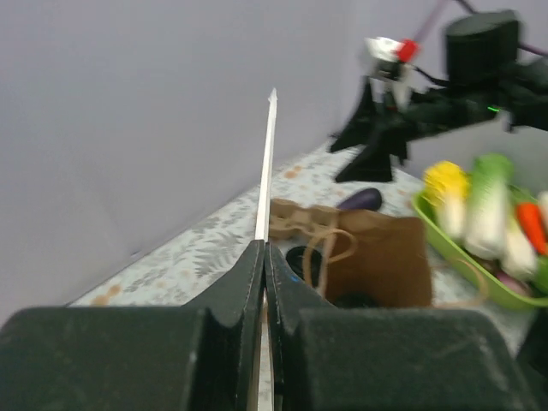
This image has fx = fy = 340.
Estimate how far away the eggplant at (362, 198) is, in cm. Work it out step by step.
Actual size ≈ 8.9 cm
Opposite edges: (346, 198), (382, 199)
Size in pixels = √((382 − 346)² + (199 − 198)²) = 36 px
Distance = focal length × actual size / size in pixels = 340 × 8.9 / 36 = 84.1 cm
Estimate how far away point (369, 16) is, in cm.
90.4
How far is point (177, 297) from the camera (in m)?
0.74
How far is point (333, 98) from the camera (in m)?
1.09
